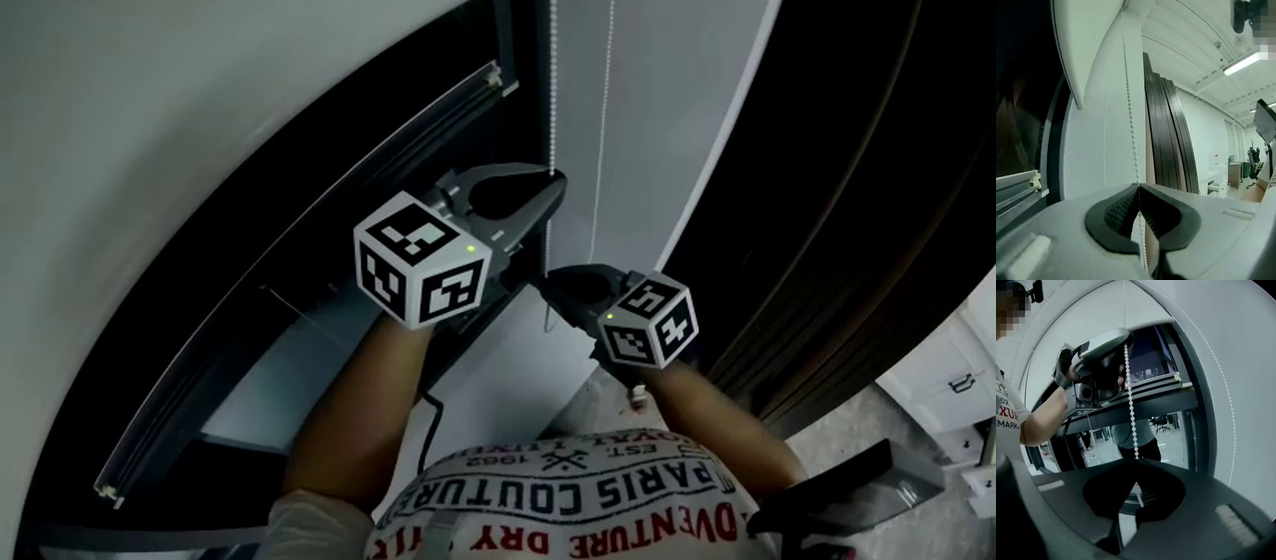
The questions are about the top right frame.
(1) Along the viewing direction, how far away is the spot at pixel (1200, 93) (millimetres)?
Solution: around 2068 mm
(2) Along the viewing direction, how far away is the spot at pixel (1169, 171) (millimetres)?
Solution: around 491 mm
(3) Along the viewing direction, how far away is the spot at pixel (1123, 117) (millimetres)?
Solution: around 290 mm
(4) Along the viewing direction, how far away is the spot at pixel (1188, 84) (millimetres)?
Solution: around 1931 mm
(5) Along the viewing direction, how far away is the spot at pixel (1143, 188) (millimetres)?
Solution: around 93 mm
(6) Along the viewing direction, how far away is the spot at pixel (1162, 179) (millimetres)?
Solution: around 369 mm
